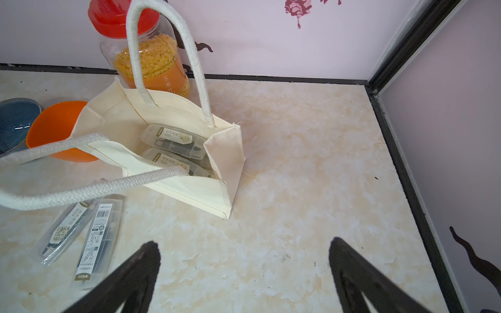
(1) Would a gripper starting at the left edge of the image have less or more risk of hitting the handle at (174, 17) than one at the right edge?
Solution: more
(2) Would turning the camera left swing it toward or away from the canvas bag at (117, 115)?
Solution: toward
(3) Which half of the photo would you search to find the red-lidded jar at (164, 76), left or right?
Solution: left
(4) With a left-right mirroring error, which side of the gripper would the red-lidded jar at (164, 76) show up on in the camera image, right or left?
Solution: right
(5) If the hand sits mid-frame, which side of it, left or right, has less room to spare because of the handle at (174, 17)?
Solution: left
